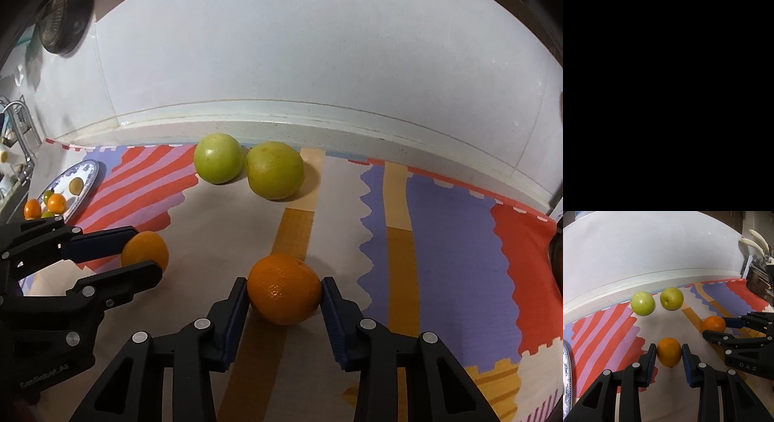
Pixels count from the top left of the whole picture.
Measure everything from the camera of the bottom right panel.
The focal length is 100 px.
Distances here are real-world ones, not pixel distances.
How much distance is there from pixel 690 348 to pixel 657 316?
9.0 cm

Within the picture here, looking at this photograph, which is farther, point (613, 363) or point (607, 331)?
point (607, 331)

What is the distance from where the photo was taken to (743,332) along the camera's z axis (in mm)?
177

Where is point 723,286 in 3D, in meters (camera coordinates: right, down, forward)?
(0.199, -0.110, 0.310)

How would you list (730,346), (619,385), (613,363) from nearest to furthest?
(619,385), (730,346), (613,363)

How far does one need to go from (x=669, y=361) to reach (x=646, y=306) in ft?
0.382

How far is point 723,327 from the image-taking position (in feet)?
0.493

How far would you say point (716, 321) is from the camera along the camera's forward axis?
15.1 cm

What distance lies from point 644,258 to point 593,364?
0.766ft

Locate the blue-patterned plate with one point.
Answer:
(567,366)

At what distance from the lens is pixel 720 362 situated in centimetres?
13.4

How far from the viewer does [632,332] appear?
174mm

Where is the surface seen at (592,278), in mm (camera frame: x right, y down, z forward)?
(-166, -86, 160)

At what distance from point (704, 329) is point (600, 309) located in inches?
9.15

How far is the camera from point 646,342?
0.160 metres

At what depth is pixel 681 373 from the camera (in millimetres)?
125

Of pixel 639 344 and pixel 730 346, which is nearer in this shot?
pixel 730 346

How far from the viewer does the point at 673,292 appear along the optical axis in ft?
0.631
